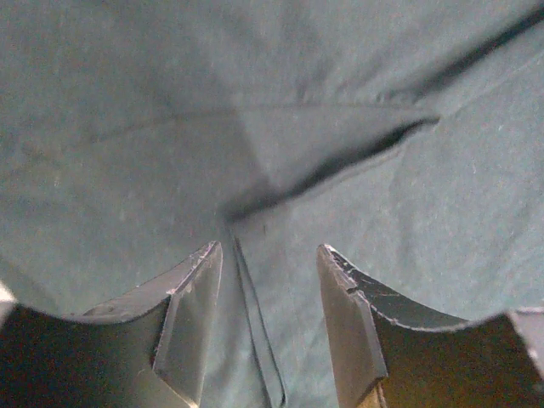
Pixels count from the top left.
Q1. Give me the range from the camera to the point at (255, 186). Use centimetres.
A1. roughly 18.1 cm

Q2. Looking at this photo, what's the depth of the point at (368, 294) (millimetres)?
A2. roughly 79 mm

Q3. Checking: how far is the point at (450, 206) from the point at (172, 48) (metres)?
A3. roughly 0.185 m

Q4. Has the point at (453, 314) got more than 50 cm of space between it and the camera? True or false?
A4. false

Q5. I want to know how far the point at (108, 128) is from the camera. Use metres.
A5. roughly 0.158 m

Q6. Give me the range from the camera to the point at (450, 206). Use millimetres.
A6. roughly 210 mm

